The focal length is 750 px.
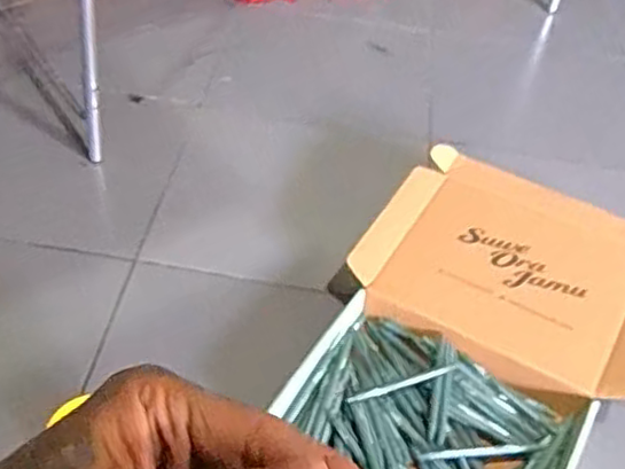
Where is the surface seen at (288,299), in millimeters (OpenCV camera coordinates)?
(-33, 86, 974)

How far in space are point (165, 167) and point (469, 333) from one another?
1.737 feet

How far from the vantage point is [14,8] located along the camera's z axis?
4.762ft

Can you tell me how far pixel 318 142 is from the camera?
1.218 metres

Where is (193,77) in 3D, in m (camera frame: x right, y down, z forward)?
(-0.214, -0.277, 1.344)

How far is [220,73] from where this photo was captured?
135.8 centimetres

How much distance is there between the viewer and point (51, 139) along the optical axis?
1158 millimetres

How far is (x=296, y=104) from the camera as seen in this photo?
130.4 cm

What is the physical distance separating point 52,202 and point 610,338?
758 millimetres

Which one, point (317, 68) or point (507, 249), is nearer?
point (507, 249)

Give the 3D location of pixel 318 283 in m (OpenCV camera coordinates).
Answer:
(0.006, 0.066, 0.980)

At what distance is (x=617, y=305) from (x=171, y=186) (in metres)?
0.634

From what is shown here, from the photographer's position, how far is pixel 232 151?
3.938 feet

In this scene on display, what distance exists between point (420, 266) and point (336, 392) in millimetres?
216

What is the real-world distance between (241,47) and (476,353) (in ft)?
2.591

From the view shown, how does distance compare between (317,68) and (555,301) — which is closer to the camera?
(555,301)

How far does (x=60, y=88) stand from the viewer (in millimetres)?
1211

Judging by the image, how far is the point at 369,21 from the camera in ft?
5.080

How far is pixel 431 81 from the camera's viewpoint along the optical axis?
1.407 metres

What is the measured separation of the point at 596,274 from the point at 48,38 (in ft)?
3.607
